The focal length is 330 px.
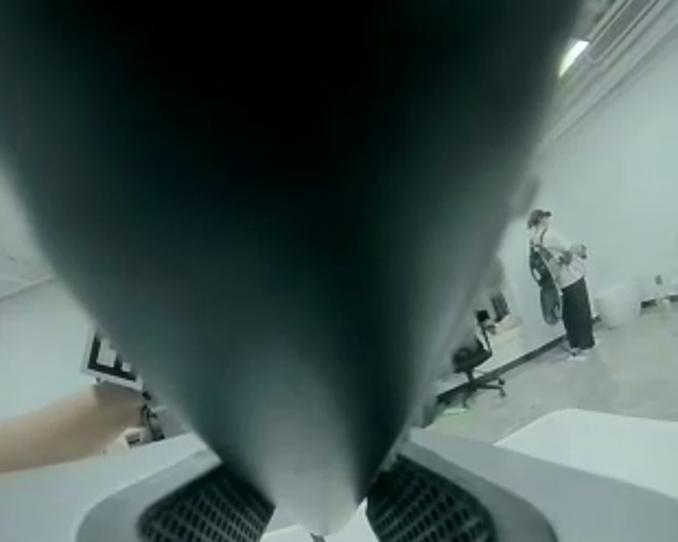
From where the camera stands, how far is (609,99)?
2.867 meters

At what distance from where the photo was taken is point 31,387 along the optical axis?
112.21 inches

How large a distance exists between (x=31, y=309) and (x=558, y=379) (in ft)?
18.642

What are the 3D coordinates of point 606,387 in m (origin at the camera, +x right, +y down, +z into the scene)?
(2.015, 0.886, 2.039)

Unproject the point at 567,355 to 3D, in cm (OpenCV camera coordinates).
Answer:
(244.0, 90.6, 310.3)

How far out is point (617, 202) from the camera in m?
3.205

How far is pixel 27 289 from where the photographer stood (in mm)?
3085

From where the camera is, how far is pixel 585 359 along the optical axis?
9.133 feet

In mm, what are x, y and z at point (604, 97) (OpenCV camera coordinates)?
(3018, -1938, 2899)

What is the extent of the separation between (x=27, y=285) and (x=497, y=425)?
4.980 meters

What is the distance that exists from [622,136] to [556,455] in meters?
3.756

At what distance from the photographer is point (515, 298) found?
3737mm

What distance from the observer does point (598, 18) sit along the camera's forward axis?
2.070 meters

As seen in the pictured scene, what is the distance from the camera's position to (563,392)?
2352mm

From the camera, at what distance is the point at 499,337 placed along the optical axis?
359.1 centimetres
